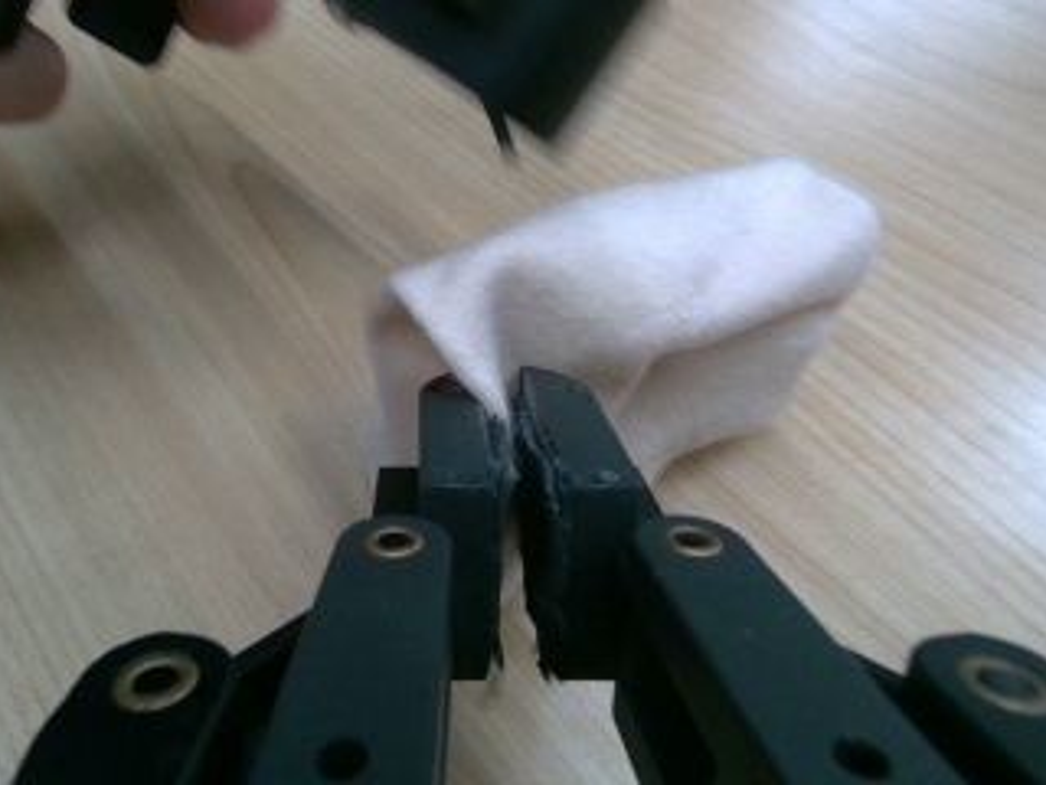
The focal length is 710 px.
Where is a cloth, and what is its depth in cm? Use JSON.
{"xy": [661, 289], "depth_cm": 8.8}
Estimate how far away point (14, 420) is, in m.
0.135
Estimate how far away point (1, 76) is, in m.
0.130
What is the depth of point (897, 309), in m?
0.160
